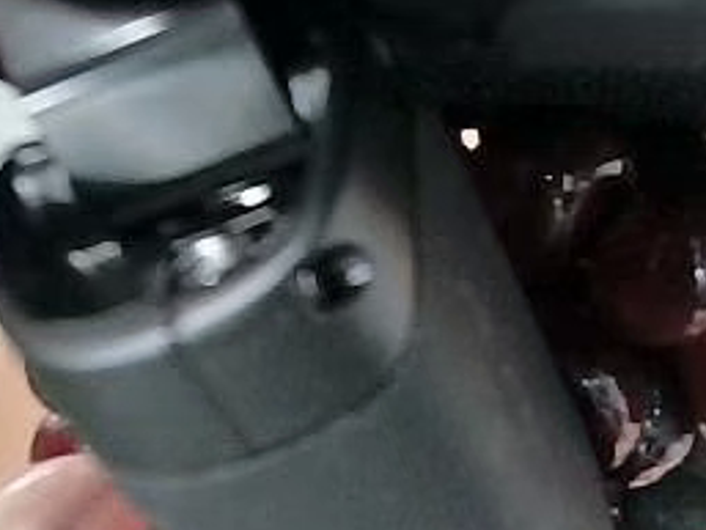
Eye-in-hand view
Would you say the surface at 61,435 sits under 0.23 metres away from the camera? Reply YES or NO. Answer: YES
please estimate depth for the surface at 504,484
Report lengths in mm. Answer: 63 millimetres or so.
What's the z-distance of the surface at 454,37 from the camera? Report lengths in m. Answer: The camera is 0.060 metres from the surface at 454,37.
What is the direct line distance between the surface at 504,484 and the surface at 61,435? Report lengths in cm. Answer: approx 8.5 centimetres
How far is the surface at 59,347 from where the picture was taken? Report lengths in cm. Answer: About 5.7 centimetres from the camera.
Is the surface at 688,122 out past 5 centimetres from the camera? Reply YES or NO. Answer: YES
